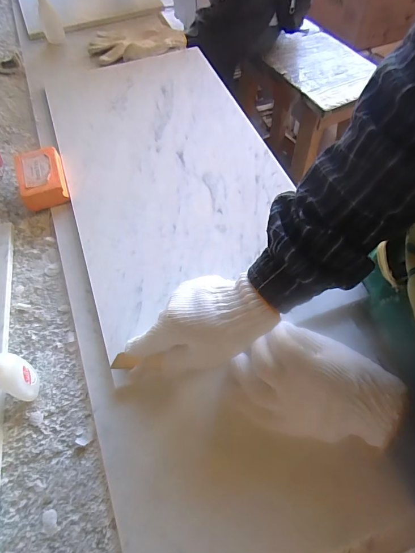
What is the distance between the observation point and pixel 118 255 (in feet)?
1.396

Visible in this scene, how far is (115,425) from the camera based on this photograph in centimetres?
33.1

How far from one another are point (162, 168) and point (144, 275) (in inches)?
7.60

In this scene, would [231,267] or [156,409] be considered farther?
[231,267]

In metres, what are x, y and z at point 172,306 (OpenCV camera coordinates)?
(-0.032, 0.028, 0.304)

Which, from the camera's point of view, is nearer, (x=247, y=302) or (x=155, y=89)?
(x=247, y=302)

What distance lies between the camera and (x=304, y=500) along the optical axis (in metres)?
0.297

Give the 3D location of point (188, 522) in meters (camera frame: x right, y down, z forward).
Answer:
(-0.017, 0.224, 0.288)

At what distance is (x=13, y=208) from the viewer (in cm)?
50.4

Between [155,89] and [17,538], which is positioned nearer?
[17,538]

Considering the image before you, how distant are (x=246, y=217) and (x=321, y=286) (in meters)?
0.213

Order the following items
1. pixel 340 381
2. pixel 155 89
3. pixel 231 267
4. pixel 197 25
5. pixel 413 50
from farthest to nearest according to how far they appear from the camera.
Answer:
pixel 197 25
pixel 155 89
pixel 231 267
pixel 340 381
pixel 413 50

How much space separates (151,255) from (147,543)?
0.980 ft

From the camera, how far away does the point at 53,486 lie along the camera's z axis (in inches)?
12.14

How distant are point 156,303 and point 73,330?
10.6 cm

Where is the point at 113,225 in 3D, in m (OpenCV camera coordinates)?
(-0.124, -0.065, 0.451)

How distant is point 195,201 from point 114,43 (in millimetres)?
463

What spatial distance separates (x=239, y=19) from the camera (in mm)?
991

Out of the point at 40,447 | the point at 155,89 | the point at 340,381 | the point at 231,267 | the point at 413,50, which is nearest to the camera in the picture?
the point at 413,50

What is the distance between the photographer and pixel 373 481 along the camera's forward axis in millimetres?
297

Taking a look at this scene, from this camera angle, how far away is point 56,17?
71.6 centimetres

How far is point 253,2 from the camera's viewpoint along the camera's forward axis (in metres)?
0.961

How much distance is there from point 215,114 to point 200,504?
0.560 meters
